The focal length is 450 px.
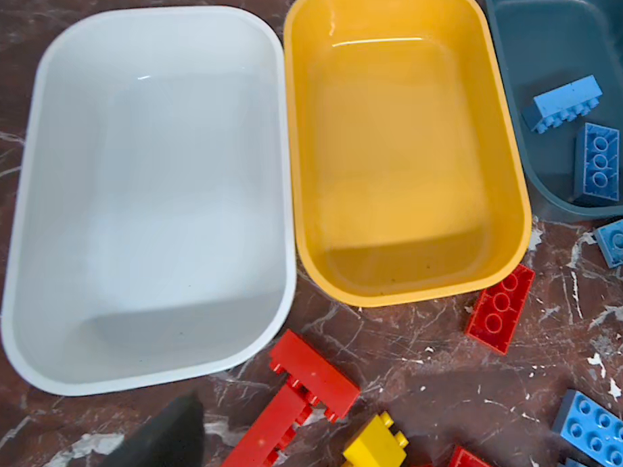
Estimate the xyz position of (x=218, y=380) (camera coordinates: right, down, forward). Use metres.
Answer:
(-0.059, 0.094, 0.366)

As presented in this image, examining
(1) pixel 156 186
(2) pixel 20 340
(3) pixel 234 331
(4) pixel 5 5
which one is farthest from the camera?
(4) pixel 5 5

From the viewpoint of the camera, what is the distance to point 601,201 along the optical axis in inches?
13.29

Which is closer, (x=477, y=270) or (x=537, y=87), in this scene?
(x=477, y=270)

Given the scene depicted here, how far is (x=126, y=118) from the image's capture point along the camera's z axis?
0.416 metres

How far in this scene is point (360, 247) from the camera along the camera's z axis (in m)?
0.370

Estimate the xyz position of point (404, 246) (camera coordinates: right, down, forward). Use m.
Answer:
(0.076, 0.010, 0.366)

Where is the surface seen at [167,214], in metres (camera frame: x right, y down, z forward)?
(-0.105, -0.017, 0.395)

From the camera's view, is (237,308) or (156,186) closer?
(237,308)

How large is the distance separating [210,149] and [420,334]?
0.219m

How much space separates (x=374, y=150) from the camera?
386mm

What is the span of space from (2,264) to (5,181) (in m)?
0.061

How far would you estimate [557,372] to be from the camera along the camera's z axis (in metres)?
0.336

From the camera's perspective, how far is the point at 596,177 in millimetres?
341

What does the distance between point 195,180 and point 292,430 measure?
191 mm

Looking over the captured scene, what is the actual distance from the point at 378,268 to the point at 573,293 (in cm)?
16.3

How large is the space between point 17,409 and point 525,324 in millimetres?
356

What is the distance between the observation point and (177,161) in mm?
403

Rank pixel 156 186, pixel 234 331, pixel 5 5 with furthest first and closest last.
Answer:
1. pixel 5 5
2. pixel 156 186
3. pixel 234 331

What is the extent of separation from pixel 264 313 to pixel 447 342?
13.7 centimetres

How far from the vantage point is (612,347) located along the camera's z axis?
0.334 metres

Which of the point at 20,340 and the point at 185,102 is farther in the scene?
the point at 185,102

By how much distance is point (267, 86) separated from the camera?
39.6 centimetres
